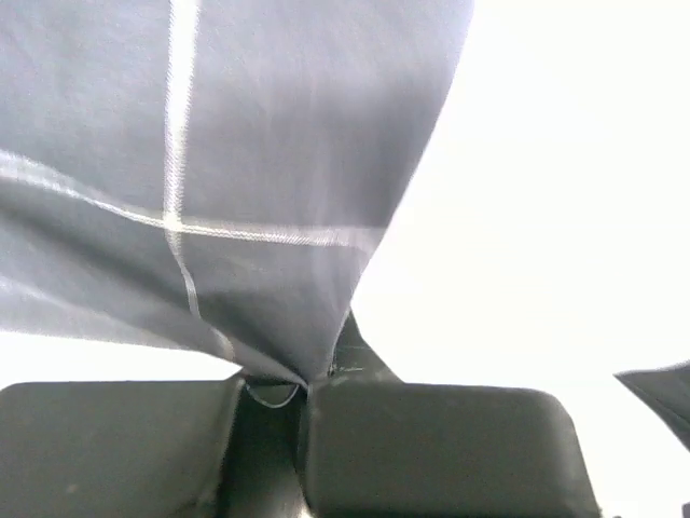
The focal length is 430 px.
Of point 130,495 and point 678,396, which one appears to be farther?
point 678,396

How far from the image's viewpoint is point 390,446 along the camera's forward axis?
3.0cm

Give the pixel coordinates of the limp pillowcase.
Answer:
[248, 140]

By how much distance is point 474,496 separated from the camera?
0.028 metres

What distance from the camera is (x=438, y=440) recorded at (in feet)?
0.101

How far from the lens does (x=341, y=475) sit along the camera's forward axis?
1.15 inches

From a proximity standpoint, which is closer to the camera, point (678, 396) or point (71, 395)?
point (71, 395)

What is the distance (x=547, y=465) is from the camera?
0.097ft

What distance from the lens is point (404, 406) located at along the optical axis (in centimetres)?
3.2

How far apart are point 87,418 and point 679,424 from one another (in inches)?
8.55

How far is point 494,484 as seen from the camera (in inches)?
1.14

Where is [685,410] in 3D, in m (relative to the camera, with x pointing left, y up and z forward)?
(-0.138, -0.062, 0.170)

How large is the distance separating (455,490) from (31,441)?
31 millimetres

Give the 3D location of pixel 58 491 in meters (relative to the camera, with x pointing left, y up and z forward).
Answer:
(0.020, -0.016, 0.028)

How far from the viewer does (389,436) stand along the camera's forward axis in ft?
0.101
